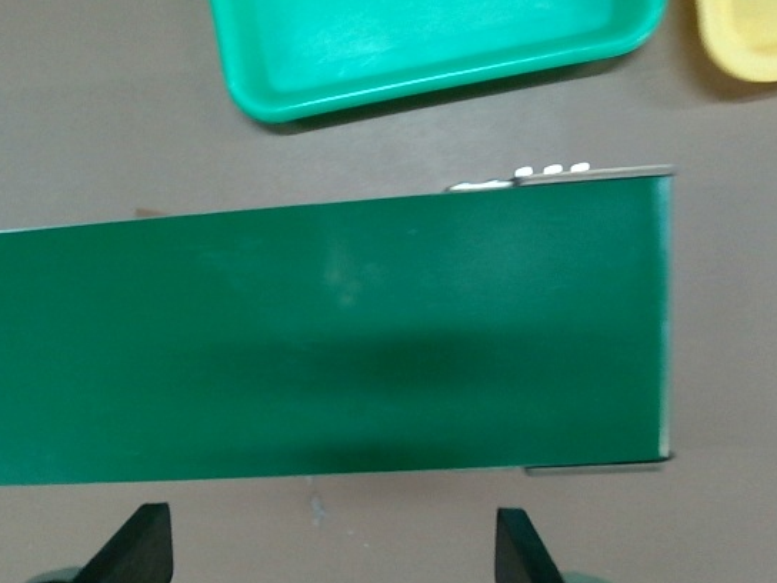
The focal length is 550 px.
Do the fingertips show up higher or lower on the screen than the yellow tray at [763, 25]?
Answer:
lower
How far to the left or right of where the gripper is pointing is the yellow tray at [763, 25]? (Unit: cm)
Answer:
right by 23.7 cm
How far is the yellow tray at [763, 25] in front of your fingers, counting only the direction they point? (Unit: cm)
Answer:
17.6 cm
